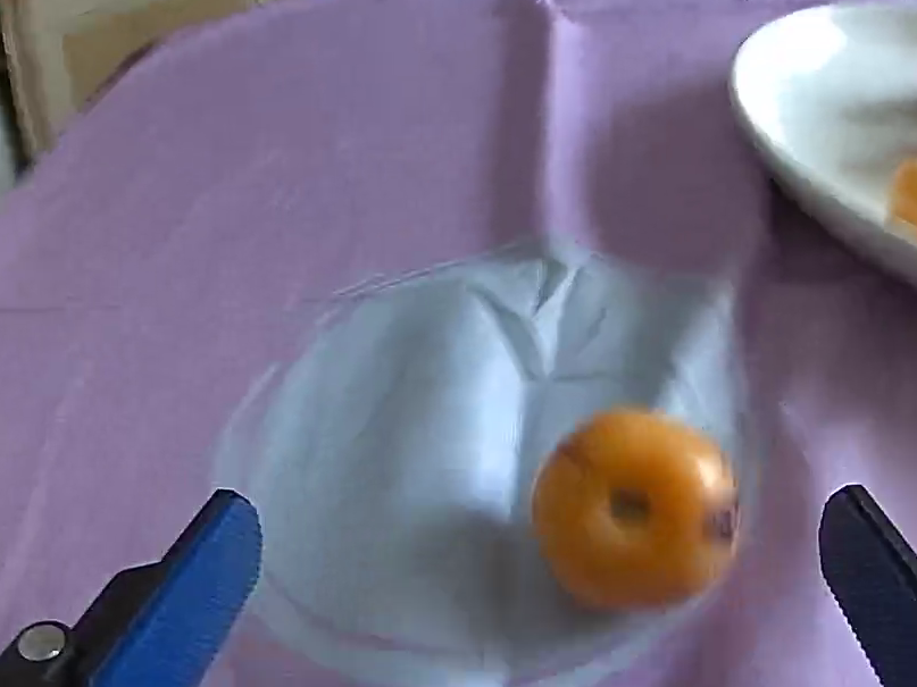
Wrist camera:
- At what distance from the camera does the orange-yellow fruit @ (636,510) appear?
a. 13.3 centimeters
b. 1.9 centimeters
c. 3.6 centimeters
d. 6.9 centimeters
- a
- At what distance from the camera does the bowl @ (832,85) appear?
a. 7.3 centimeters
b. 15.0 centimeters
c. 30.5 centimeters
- c
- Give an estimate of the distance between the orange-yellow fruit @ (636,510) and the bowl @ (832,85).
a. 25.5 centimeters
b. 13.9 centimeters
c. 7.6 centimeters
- a
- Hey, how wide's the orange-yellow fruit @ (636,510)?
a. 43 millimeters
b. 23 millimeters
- a
